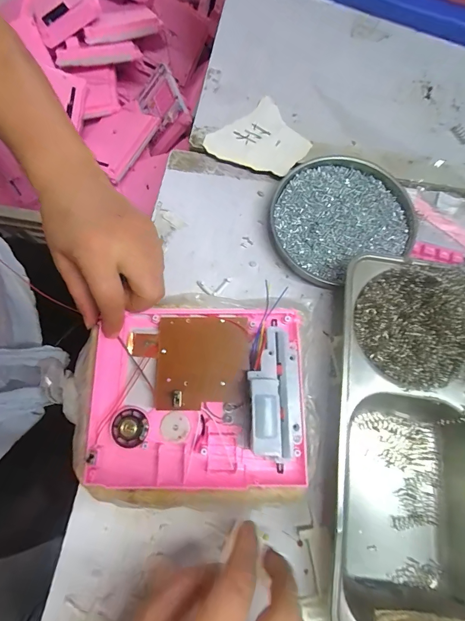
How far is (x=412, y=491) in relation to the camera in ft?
0.951

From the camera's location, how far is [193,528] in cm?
28.3

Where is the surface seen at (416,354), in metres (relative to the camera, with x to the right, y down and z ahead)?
(0.148, 0.035, 0.284)

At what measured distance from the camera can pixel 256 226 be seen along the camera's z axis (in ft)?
1.147

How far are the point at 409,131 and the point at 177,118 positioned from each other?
485 mm

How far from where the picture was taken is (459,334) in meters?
0.282

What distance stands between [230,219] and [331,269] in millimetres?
113

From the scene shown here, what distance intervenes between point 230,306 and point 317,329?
90mm

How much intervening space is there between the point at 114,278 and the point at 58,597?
249 mm

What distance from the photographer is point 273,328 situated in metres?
0.270

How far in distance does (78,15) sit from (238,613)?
0.940 meters

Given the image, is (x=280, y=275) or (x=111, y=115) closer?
(x=280, y=275)

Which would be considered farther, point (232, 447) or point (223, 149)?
point (223, 149)

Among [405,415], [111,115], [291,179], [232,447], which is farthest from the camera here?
[111,115]

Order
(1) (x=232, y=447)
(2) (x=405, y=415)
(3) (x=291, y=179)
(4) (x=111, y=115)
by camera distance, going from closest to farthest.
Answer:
(1) (x=232, y=447) → (2) (x=405, y=415) → (3) (x=291, y=179) → (4) (x=111, y=115)

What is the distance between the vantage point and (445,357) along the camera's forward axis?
0.282 meters

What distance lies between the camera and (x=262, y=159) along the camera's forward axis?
362 mm

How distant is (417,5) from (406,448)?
0.494m

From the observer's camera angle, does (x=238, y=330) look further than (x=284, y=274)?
No

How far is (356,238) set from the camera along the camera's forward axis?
346mm

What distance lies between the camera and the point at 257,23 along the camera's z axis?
1.598 feet

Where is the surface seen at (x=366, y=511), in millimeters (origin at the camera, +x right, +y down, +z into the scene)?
(107, 161, 284)

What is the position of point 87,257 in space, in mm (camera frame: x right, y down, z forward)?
(-102, -37, 235)
